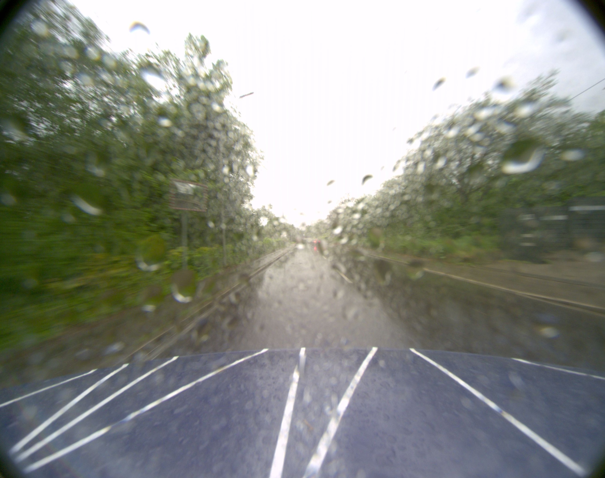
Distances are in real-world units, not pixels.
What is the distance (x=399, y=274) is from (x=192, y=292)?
14.6 metres

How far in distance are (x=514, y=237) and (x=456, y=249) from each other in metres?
2.13

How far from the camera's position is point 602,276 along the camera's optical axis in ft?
21.5

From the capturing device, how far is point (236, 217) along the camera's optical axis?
1265 centimetres

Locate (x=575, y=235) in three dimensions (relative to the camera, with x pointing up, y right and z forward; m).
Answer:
(0.27, 12.11, 9.45)

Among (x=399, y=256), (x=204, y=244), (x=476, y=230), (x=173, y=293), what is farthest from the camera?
(x=399, y=256)

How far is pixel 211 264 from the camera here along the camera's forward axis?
8.68 meters

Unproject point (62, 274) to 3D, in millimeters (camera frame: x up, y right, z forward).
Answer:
(-646, -4743, 4182)

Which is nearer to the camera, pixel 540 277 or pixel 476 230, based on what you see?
pixel 540 277

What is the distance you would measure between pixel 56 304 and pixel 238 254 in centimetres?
918

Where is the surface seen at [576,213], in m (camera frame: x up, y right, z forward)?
(1.22, 12.22, 9.51)

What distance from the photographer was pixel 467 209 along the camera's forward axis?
43.6 feet

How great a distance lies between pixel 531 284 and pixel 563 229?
5645 millimetres

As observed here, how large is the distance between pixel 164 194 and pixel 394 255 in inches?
591

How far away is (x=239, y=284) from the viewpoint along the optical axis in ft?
25.3

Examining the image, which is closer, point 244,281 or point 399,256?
point 244,281

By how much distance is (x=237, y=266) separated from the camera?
11.8 metres

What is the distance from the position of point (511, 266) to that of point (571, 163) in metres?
9.35

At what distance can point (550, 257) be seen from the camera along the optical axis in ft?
31.0

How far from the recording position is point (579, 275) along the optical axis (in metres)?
6.82

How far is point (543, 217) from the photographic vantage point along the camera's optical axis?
8.08m

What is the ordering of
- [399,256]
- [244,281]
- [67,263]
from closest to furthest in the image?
[67,263], [244,281], [399,256]

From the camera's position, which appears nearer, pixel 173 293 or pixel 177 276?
pixel 173 293
